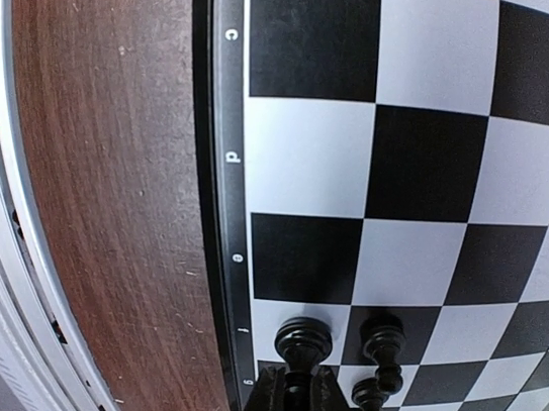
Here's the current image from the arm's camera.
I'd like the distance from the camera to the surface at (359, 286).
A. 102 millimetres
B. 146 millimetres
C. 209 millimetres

A

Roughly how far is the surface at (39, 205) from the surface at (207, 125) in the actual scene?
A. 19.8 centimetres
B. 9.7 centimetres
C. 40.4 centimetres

B

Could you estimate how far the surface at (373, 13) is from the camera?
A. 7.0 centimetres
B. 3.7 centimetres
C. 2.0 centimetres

A

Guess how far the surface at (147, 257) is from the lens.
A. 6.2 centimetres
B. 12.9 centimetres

B

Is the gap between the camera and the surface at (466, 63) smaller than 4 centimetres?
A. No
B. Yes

A

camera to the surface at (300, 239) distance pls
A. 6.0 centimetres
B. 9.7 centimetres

B

